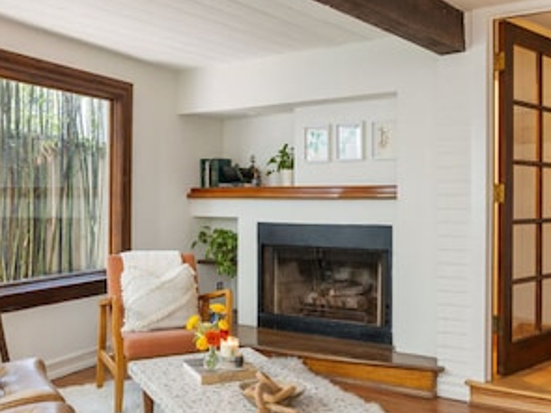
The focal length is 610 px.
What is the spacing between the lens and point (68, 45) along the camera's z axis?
4.33 metres

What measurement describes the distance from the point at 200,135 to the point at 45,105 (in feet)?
4.93

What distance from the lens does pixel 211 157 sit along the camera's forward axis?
5656mm

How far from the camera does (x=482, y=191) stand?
3631 millimetres

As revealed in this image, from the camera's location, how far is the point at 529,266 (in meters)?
3.90

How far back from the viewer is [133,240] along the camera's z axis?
16.3 ft

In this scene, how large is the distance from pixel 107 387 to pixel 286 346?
1212mm

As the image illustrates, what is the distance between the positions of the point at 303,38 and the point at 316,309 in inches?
81.0

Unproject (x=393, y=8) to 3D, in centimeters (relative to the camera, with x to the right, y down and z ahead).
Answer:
(59, -99, 301)

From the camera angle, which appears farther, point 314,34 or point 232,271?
point 232,271

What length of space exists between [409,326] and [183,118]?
8.80 feet

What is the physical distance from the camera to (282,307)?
16.0 ft

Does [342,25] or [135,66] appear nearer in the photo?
[342,25]

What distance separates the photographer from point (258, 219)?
16.1 ft

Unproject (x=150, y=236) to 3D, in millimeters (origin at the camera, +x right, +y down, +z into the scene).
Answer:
(-1030, 246, 5106)

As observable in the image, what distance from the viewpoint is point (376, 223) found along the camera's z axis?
4.28 metres

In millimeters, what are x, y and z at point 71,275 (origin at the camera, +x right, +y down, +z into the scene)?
(-1513, 514, 4631)

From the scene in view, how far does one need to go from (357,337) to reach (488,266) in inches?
47.0

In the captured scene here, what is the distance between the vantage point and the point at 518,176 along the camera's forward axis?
3.80 metres

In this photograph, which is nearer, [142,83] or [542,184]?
[542,184]

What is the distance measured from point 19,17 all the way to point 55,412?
256cm
